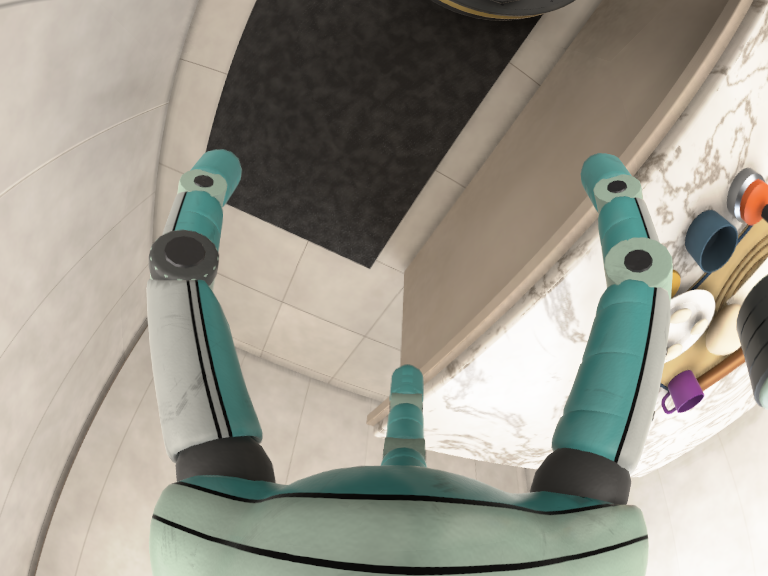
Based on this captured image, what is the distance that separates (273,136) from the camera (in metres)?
1.036

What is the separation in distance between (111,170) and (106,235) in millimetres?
266

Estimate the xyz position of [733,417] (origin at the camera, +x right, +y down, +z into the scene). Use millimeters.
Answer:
(1596, 592, 841)

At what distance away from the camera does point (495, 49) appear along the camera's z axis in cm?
79.9

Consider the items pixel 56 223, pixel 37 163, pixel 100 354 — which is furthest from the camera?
pixel 100 354

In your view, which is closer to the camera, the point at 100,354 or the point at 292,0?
the point at 292,0

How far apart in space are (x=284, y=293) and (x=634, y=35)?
1.611 meters

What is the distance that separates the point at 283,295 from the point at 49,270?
1036mm

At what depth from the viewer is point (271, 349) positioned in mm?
1816

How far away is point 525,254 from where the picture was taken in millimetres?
647

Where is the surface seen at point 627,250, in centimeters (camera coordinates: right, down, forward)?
(5.8, -0.9, 6.5)

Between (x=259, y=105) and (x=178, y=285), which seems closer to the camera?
(x=178, y=285)

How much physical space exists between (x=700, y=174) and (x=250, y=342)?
6.488 feet

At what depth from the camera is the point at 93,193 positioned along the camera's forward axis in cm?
75.7

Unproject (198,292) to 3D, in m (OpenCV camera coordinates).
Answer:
(-0.040, 0.001, 0.065)

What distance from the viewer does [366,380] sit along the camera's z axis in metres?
1.936

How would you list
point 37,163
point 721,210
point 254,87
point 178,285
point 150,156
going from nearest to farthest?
point 178,285
point 721,210
point 37,163
point 254,87
point 150,156

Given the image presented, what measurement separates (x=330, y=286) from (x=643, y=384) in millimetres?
1457

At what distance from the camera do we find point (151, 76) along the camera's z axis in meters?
0.748

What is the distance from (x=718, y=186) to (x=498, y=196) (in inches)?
23.17

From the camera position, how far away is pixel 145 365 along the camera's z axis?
1451mm

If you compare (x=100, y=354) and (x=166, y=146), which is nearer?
(x=166, y=146)

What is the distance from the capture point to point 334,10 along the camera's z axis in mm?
754
